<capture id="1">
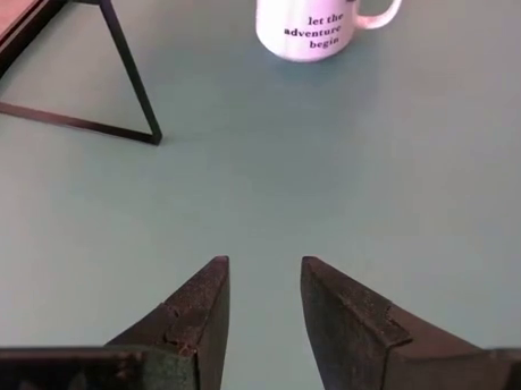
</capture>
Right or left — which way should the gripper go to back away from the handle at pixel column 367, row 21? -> left
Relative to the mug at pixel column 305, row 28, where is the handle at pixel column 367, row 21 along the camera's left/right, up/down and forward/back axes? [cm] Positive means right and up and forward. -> [6.5, 2.0, 2.9]
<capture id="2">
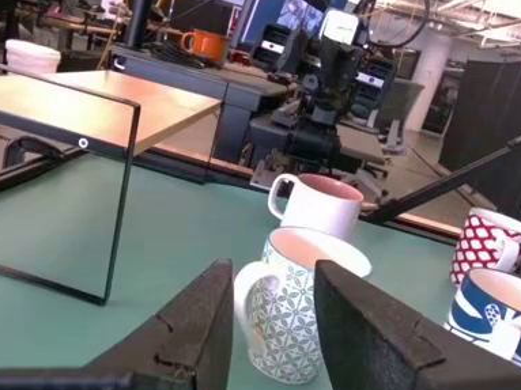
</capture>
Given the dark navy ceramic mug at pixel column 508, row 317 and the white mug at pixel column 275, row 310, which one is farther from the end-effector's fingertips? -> dark navy ceramic mug
